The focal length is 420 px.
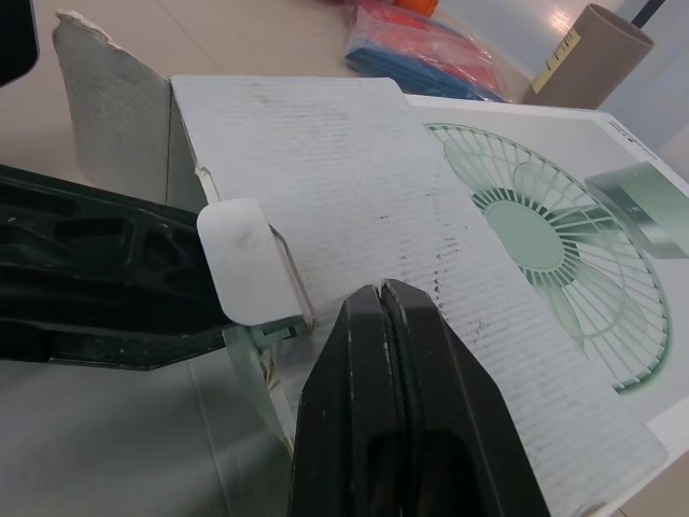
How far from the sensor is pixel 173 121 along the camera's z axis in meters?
0.133

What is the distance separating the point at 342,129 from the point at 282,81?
26 mm

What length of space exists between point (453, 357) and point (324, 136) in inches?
3.41

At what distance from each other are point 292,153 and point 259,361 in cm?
6.2

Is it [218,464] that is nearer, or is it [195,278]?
[195,278]

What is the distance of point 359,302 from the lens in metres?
0.091

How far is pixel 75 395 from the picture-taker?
139 mm

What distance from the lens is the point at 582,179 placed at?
0.567ft

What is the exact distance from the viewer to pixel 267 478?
144 mm

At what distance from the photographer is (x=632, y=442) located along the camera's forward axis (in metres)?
0.099

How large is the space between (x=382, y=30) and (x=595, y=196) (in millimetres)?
303

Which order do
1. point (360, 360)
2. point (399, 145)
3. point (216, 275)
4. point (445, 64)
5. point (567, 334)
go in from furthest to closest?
point (445, 64)
point (399, 145)
point (567, 334)
point (216, 275)
point (360, 360)

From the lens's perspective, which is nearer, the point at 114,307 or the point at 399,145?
the point at 114,307

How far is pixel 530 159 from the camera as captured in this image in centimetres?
16.7

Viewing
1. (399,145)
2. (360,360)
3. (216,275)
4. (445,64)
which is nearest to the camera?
(360,360)

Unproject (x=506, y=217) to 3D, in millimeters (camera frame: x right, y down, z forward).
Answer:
(53, -14, 139)

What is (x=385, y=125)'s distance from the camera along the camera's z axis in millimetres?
145

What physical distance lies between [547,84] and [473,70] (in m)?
0.117

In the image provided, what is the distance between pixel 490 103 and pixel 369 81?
0.206ft

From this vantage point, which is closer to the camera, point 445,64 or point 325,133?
point 325,133

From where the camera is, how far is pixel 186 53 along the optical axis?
0.314 meters

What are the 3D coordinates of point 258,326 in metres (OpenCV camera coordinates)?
(-0.019, 0.014, 0.091)

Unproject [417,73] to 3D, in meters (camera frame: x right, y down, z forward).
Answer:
(0.064, -0.166, 0.372)
